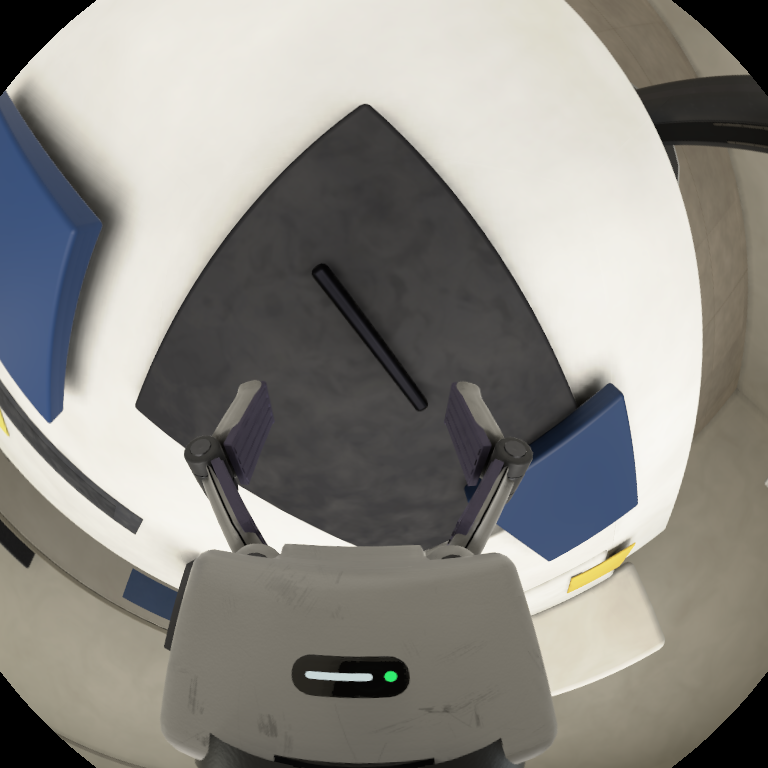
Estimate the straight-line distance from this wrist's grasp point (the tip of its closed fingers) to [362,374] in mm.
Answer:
109

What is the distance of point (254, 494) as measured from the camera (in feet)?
1.081

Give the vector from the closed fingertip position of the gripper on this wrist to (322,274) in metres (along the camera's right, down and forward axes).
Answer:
(-0.030, -0.085, 0.049)

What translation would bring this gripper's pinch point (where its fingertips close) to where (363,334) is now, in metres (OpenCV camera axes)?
(-0.003, -0.047, 0.074)

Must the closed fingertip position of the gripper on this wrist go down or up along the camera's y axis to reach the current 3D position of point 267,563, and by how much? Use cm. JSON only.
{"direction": "down", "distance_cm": 2.5}

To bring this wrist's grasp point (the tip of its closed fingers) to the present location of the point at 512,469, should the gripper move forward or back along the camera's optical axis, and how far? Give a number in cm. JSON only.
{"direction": "back", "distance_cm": 4.5}

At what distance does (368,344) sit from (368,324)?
0.015 m

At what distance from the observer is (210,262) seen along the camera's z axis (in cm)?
18.2

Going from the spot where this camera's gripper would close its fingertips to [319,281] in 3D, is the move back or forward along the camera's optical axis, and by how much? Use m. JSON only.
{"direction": "forward", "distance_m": 0.051}

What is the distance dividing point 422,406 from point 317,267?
0.142 m

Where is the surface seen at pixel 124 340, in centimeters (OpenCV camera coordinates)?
(-28.6, -4.8, 22.5)

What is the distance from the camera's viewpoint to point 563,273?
0.218 metres

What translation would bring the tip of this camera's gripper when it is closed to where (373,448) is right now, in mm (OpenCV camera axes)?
(1, 55, 154)

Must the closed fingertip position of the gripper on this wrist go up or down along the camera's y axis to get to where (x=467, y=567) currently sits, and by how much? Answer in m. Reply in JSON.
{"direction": "down", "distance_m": 0.026}

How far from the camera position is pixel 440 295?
0.686ft

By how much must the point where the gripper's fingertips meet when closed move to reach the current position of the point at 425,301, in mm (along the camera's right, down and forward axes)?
(43, -73, 76)

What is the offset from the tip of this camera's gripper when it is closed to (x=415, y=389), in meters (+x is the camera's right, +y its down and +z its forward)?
(0.038, -0.006, 0.104)

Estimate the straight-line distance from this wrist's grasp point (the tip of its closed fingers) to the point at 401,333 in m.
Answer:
0.105

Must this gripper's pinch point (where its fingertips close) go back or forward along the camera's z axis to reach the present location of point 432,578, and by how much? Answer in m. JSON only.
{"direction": "back", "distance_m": 0.089}
